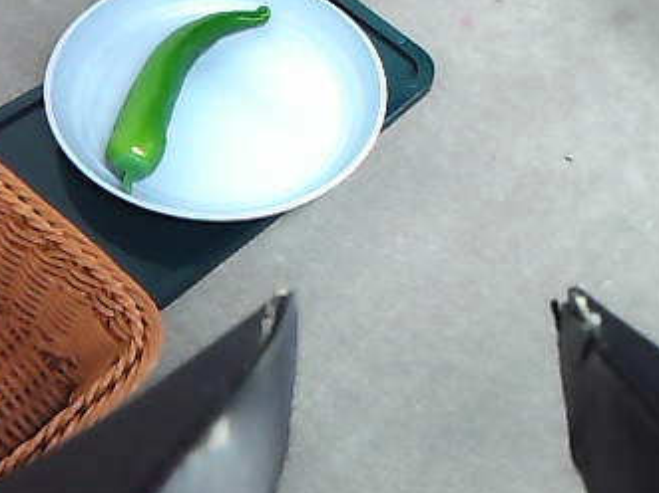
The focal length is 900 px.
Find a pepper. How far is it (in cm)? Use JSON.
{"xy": [140, 136], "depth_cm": 52.4}
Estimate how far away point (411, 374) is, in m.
0.489
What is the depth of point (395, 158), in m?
0.578
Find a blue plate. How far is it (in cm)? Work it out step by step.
Pixel: (281, 106)
Edge pixels: (44, 95), (385, 95)
Span in the image = 385 - 44 = 341 px
Real span: about 20.5 cm
Distance = focal length * real span / span in the image = 900 * 20.5 / 341 = 54.1 cm
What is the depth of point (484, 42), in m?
0.659
